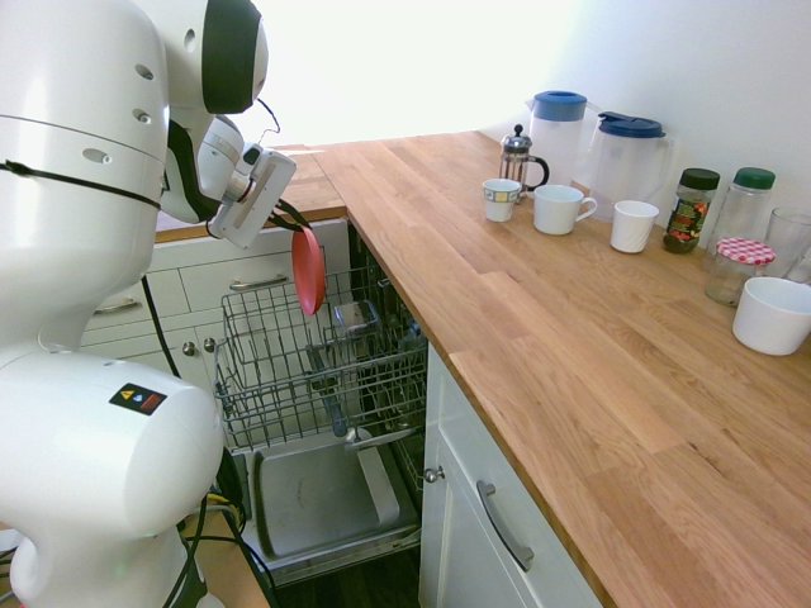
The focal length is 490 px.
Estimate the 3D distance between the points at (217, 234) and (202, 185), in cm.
20.6
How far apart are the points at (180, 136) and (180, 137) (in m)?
0.002
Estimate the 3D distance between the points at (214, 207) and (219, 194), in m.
0.02
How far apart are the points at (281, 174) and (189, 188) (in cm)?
28.0
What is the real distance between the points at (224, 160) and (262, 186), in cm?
17.0
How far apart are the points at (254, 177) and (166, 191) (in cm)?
23.0
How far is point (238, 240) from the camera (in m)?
0.95
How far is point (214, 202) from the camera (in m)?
0.77
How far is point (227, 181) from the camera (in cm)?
78.9
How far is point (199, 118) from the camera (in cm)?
61.7
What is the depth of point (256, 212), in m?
0.95
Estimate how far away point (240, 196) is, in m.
0.92
